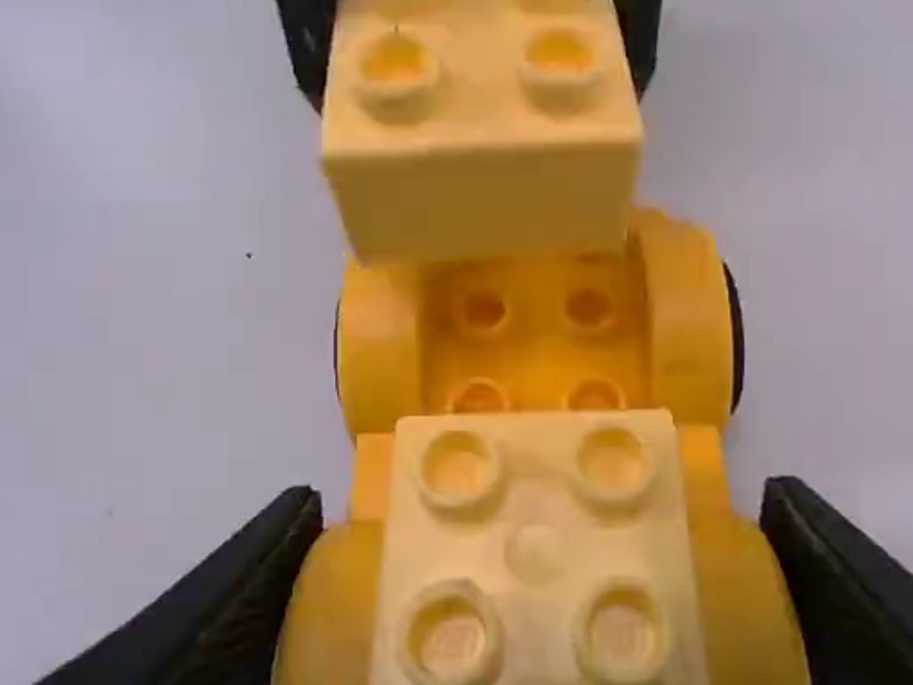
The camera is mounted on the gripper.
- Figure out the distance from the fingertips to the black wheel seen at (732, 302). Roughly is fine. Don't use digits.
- Four centimetres.
